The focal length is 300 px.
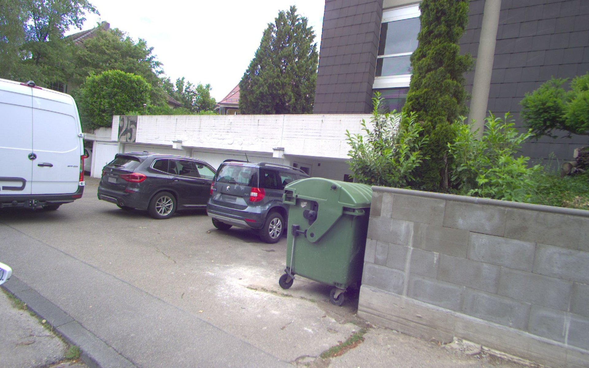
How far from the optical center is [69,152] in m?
6.37

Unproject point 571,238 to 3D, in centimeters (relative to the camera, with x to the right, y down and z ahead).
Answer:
(226, 36, 248)

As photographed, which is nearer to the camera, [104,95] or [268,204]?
[268,204]

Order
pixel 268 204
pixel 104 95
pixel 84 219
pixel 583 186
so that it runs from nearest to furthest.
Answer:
pixel 583 186 < pixel 268 204 < pixel 84 219 < pixel 104 95

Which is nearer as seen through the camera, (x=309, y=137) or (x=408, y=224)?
(x=408, y=224)

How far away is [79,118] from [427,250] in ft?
23.8

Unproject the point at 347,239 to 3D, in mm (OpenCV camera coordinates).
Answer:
(584, 512, 3420)

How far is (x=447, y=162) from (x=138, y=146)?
50.5 ft

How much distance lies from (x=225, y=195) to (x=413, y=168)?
3.83 metres

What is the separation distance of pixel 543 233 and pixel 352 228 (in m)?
1.69

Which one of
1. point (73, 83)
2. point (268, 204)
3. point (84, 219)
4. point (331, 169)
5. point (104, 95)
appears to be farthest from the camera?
point (73, 83)

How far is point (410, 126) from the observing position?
5.14 m

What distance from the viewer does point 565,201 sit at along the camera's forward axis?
395 cm

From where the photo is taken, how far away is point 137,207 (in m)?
7.35

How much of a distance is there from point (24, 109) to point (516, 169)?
7.98 m

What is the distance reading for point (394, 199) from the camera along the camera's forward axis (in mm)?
3202

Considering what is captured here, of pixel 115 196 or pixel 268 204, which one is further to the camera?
pixel 115 196

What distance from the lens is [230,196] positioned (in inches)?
258

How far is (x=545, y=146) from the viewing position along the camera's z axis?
23.4ft

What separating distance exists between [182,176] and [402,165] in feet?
19.3

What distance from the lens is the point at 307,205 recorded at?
375 cm

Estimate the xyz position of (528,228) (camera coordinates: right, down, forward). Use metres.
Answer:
(2.01, 0.30, 2.62)

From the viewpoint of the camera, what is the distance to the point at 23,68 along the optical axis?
1793 centimetres
